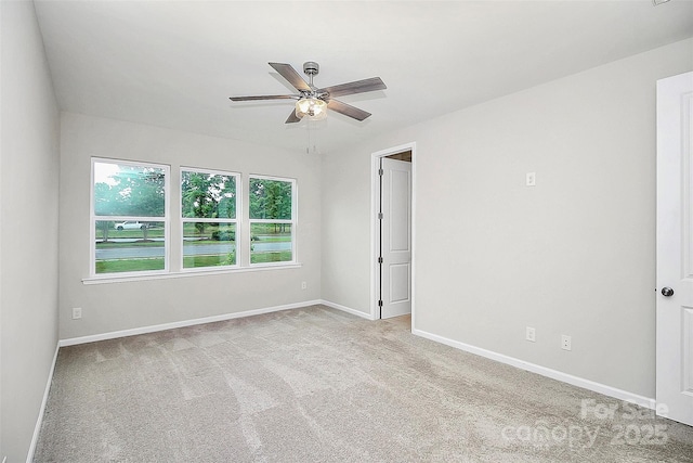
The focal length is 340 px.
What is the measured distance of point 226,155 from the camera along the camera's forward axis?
16.4 ft

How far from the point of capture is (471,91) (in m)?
3.27

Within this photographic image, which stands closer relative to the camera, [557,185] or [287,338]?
[557,185]

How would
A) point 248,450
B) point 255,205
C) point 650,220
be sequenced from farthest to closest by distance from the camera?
point 255,205, point 650,220, point 248,450

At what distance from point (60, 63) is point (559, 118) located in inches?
165

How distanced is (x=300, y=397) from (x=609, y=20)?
3394mm

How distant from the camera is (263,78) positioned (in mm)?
2975

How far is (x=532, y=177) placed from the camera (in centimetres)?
319

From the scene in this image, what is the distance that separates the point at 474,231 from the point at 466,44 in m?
1.89

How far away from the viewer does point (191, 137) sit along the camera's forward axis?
4695 millimetres

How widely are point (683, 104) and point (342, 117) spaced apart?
2941mm

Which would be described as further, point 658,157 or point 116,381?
point 116,381

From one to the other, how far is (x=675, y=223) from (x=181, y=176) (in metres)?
5.13

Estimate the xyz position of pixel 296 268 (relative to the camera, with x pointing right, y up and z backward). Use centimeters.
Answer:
(-85, -62, -575)

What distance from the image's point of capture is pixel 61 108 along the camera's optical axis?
3762mm

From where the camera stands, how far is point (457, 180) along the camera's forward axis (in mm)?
3840

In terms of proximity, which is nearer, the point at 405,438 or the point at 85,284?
the point at 405,438

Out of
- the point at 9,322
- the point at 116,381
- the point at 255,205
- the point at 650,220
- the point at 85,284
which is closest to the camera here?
the point at 9,322

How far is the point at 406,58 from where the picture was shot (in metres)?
2.65

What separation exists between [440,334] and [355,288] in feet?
5.35

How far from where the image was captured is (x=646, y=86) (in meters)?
2.54

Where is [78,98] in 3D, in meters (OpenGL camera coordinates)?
(-2.71, 1.35, -3.45)

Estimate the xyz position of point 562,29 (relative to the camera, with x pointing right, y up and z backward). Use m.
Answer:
(1.44, 1.34, -2.27)
